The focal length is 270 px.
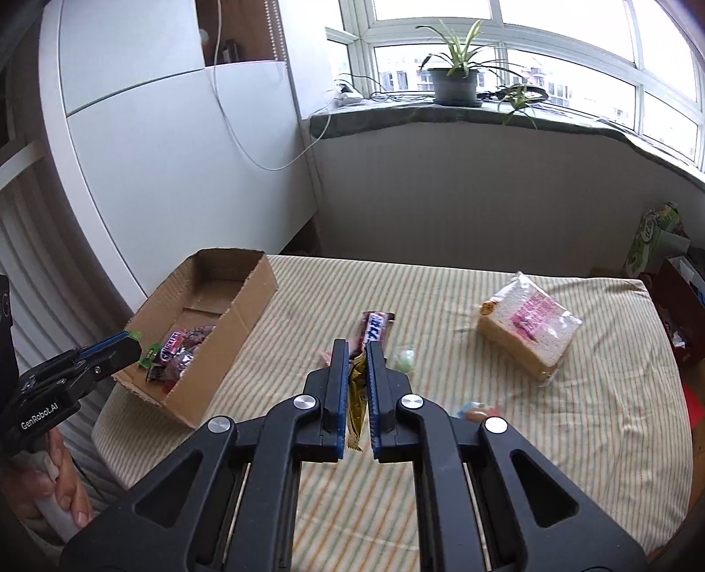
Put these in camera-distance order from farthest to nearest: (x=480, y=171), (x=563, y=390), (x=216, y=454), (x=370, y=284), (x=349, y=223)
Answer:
(x=349, y=223)
(x=480, y=171)
(x=370, y=284)
(x=563, y=390)
(x=216, y=454)

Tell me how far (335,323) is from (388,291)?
85mm

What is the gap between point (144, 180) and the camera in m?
0.325

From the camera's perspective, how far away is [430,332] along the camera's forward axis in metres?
0.302

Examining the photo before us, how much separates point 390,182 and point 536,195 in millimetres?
417

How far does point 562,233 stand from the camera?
61.7 cm

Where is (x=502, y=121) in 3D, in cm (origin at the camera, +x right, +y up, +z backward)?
(36.8, 40.0, -50.4)

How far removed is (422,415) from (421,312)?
0.265 metres

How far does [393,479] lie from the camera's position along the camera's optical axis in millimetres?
187

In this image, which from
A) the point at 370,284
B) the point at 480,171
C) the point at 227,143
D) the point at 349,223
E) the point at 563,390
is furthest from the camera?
the point at 349,223

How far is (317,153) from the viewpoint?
748 millimetres

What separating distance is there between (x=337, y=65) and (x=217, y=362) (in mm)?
1275

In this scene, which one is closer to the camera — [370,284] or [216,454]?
[216,454]

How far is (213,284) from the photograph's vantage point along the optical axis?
42.7 cm

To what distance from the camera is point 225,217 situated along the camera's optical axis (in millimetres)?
528

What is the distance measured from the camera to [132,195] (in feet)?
1.021

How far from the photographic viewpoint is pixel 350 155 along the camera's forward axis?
719 mm

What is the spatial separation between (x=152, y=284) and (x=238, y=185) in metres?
0.292

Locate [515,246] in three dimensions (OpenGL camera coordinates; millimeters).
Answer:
(484, 114, -705)

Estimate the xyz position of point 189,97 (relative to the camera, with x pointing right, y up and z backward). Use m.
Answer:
(-0.307, 0.351, -0.352)

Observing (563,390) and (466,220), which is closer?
(563,390)

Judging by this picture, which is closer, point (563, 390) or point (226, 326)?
point (563, 390)

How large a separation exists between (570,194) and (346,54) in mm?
1182
